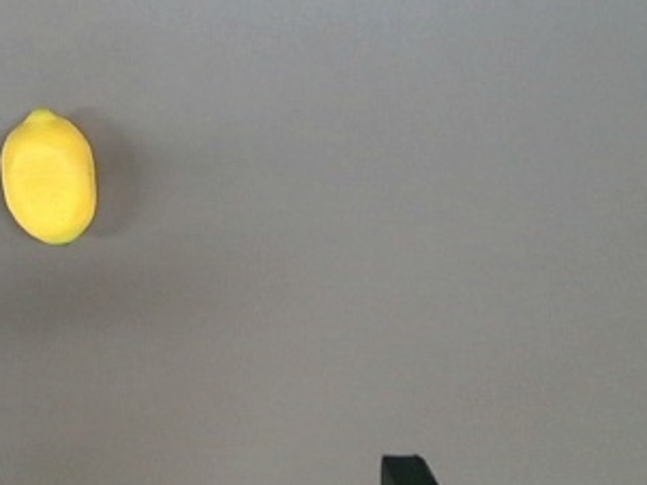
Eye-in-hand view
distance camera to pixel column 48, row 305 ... 0.590 meters
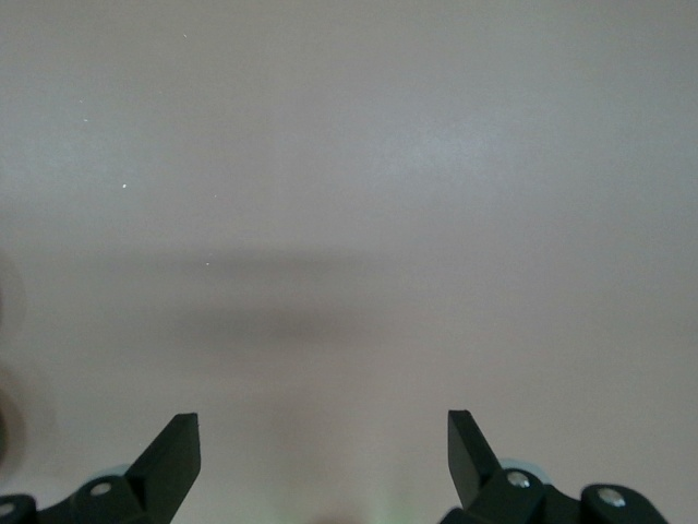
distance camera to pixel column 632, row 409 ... 0.619 meters
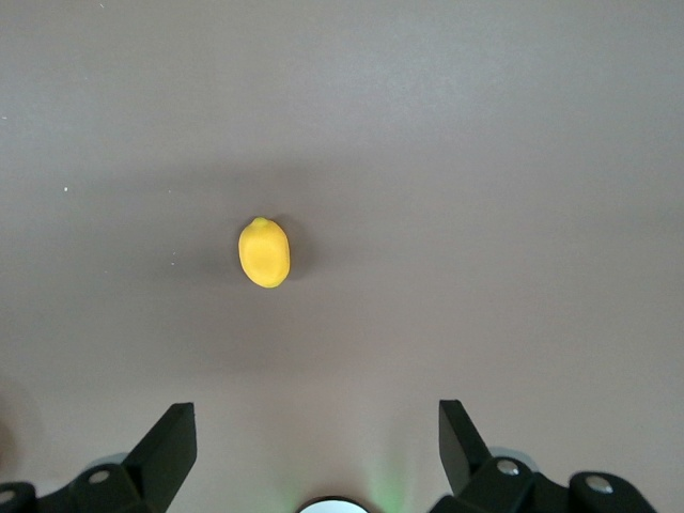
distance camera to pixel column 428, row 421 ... 0.649 meters
